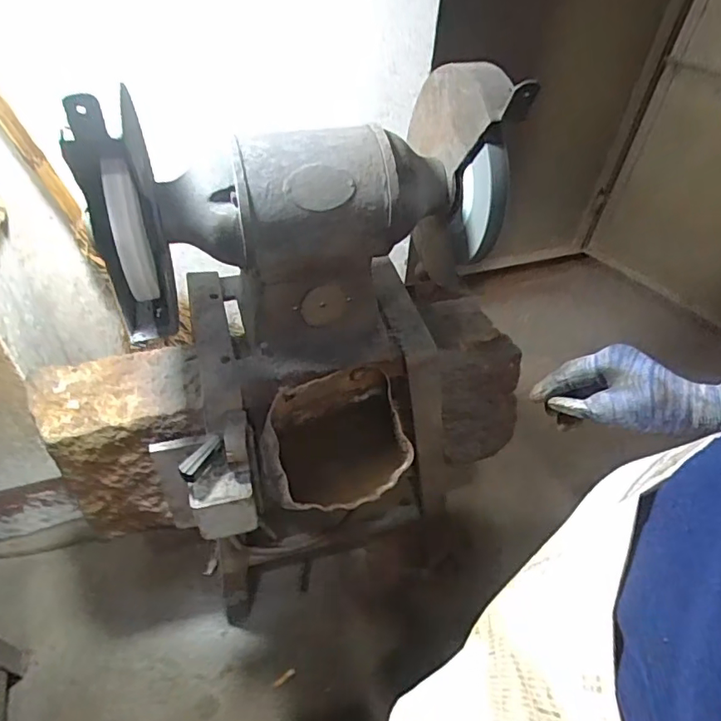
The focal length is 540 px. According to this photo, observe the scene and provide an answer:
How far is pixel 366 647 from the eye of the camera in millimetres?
1212

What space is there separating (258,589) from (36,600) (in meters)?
0.505

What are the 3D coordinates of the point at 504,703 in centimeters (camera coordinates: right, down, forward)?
(9.8, 23.2, 36.5)

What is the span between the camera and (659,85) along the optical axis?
1649 mm

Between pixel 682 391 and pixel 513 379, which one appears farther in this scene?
pixel 513 379

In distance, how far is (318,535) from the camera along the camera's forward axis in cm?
107.0

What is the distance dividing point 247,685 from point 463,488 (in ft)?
2.229

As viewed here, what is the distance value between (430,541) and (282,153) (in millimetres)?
1035

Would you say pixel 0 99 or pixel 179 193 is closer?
pixel 179 193

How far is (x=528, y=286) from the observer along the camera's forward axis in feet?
7.045

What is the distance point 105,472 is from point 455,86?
0.745m

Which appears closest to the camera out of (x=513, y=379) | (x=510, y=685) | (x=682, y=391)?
(x=510, y=685)

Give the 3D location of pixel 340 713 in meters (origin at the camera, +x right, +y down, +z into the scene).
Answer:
(-0.042, 0.734, 1.120)

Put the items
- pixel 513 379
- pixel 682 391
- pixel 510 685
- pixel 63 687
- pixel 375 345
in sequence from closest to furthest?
pixel 510 685, pixel 682 391, pixel 375 345, pixel 513 379, pixel 63 687

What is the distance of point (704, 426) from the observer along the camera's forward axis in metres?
0.415

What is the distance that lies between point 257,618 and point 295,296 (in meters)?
0.852

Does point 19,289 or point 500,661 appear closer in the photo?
point 500,661

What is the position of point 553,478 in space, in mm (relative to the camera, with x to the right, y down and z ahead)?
(496, 302, 1387)

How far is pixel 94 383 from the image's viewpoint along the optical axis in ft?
2.819

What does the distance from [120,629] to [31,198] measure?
0.927m

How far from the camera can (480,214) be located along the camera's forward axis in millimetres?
690

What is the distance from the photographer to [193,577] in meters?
1.269

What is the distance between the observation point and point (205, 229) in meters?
0.601
